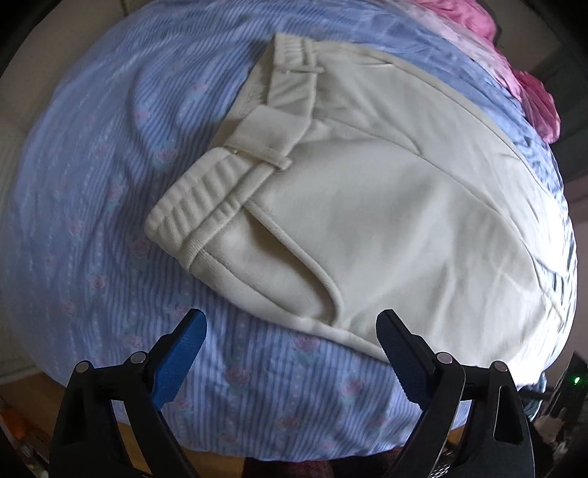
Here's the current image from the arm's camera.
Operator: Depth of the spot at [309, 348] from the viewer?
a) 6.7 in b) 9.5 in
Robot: a
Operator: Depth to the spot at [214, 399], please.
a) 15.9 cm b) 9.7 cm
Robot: a
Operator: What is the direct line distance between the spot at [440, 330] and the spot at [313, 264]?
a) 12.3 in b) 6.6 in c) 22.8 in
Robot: b
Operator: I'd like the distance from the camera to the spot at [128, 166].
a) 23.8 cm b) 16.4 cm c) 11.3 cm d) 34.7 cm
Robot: b
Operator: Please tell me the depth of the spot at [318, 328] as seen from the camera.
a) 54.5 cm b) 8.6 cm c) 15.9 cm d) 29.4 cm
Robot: c
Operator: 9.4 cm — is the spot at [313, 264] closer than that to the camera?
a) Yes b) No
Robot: b
